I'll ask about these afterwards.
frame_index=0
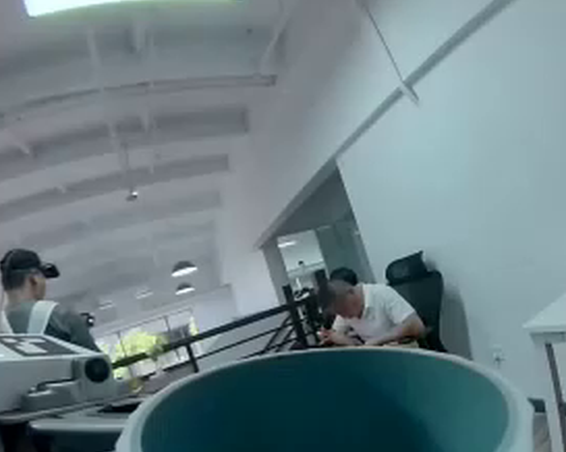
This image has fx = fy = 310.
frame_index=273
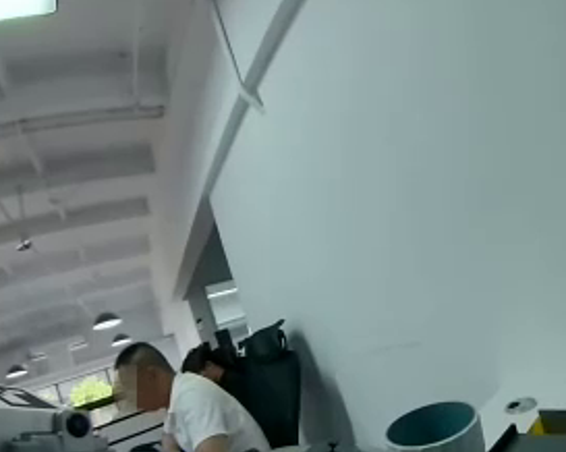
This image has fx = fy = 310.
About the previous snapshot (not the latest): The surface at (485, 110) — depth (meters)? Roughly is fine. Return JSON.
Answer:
{"value_m": 1.4}
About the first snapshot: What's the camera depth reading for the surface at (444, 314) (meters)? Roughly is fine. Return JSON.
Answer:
{"value_m": 1.9}
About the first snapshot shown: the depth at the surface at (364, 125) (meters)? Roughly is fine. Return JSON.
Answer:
{"value_m": 2.2}
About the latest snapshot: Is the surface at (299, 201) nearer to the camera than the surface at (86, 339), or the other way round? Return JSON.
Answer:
{"value": "surface at (299, 201)"}
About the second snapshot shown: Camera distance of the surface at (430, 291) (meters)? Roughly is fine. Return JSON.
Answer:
{"value_m": 0.7}
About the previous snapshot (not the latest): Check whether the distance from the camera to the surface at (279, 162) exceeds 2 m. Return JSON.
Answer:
{"value": true}
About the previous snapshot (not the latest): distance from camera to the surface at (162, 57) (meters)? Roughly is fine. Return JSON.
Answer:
{"value_m": 2.7}
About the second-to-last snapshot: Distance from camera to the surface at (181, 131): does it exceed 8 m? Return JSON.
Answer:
{"value": false}
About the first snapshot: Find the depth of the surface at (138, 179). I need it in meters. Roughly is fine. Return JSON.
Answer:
{"value_m": 4.8}
